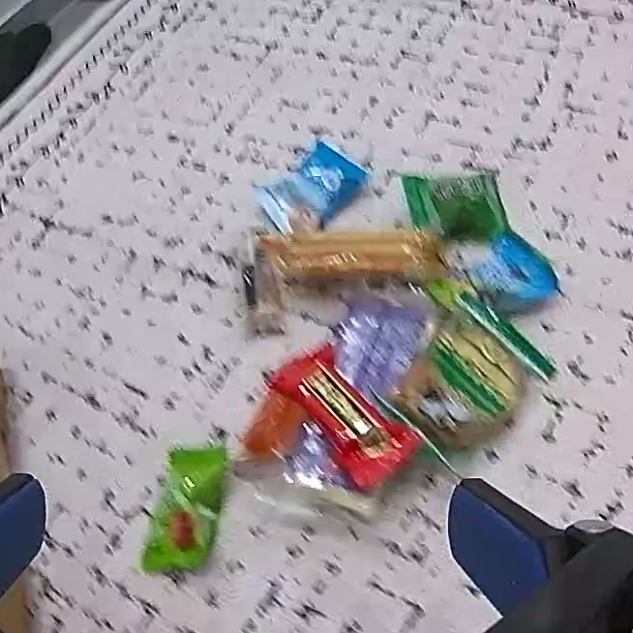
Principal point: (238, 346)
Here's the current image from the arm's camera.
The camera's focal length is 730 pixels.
### xyz of the green packet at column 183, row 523 relative to the camera, in mm, axes x right, y down, z forward.
-28, 95, 317

